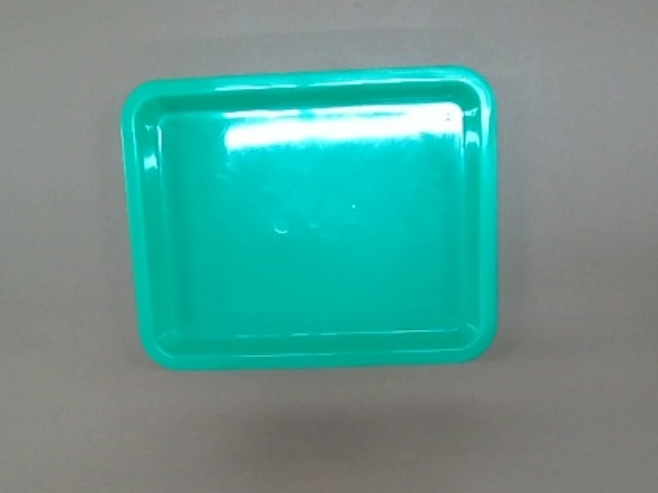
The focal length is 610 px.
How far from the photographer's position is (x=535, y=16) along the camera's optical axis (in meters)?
0.555

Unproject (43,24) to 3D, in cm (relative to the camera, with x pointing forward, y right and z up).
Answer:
(58.1, -26.3, 20.4)

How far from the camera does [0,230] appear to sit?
23.51 inches

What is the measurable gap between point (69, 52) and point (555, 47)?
443 mm

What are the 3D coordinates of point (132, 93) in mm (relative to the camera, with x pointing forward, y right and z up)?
(560, -176, 137)

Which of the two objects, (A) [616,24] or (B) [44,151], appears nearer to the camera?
(A) [616,24]

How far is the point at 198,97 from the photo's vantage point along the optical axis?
56.2 centimetres

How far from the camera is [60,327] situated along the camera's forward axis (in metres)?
0.600

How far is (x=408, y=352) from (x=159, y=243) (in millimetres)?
256

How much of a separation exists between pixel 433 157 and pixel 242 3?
222 millimetres

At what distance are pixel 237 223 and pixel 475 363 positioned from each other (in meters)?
0.266

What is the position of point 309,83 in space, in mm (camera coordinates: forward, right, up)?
(551, -17, 143)

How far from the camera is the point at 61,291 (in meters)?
0.598

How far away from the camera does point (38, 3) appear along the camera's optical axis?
580 mm

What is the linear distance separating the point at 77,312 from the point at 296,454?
0.851ft

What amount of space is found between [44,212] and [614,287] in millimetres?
550

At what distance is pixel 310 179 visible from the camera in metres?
0.577

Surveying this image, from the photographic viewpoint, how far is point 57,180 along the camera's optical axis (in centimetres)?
59.0

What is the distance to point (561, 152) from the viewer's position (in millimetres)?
561

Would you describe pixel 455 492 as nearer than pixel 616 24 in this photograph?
No
